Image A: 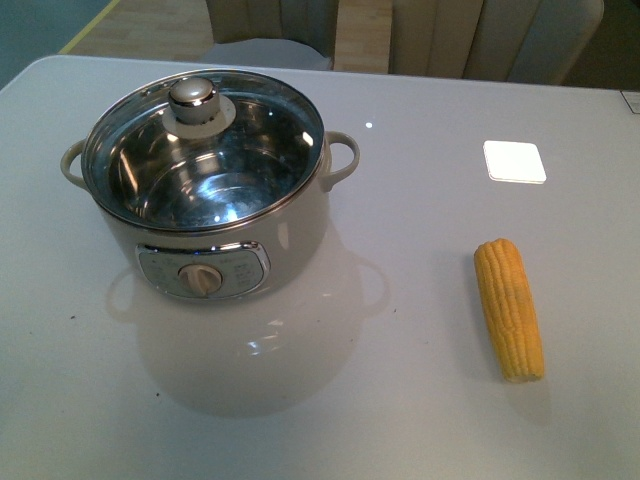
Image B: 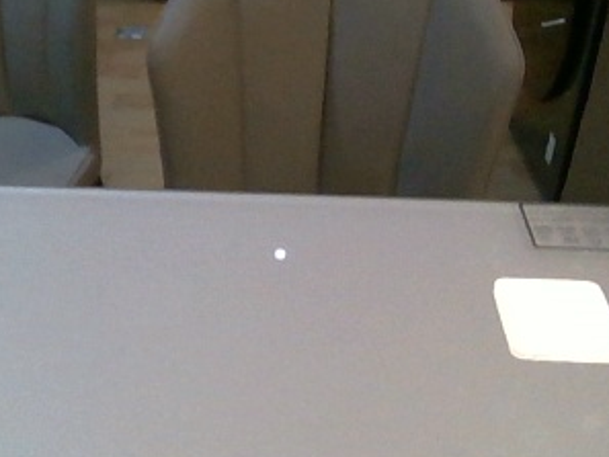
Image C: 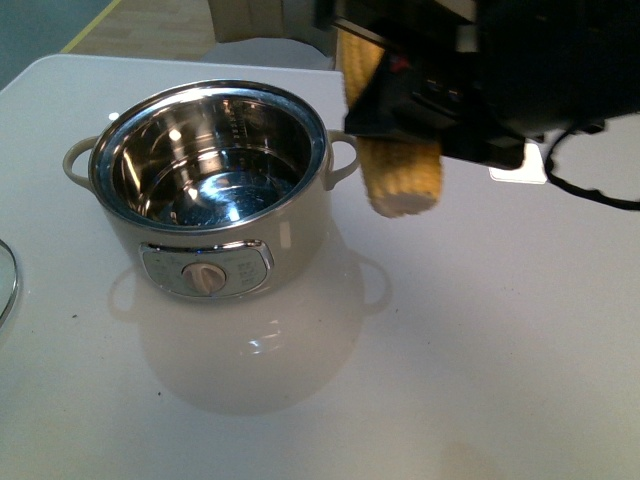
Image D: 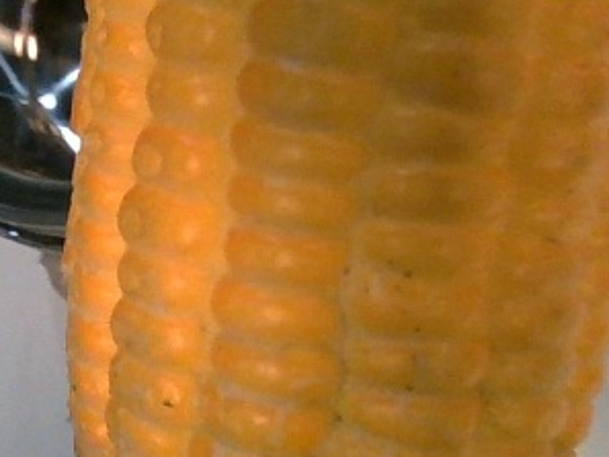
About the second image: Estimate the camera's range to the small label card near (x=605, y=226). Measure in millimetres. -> 805
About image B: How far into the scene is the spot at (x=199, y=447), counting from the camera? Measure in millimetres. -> 540
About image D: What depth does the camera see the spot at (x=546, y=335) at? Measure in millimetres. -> 64
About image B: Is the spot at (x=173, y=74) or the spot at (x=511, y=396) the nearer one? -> spot at (x=511, y=396)
